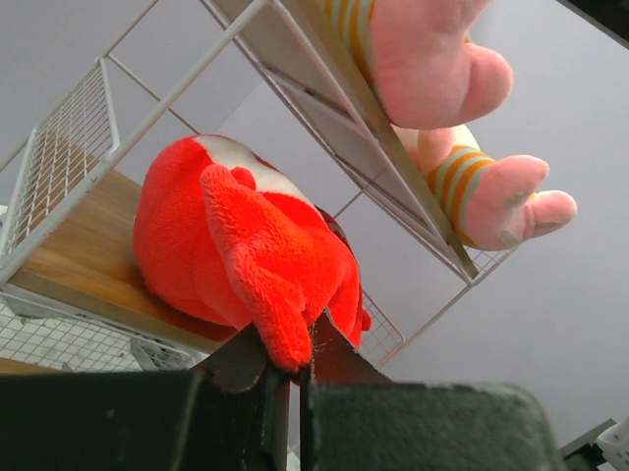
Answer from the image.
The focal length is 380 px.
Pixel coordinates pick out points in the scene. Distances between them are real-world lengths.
**Can you estimate how far pixel column 150, row 216 is from pixel column 564, row 98?**
Straight line: 73.6 centimeters.

**Is the separation between pixel column 564, row 98 and the camera under 200 centimeters?**
yep

**Less than 90 centimeters between the lens and pixel column 459, row 376?**
yep

**Pixel column 537, row 91 or pixel column 134, row 354, farther from camera?**
Pixel column 537, row 91 is further away.

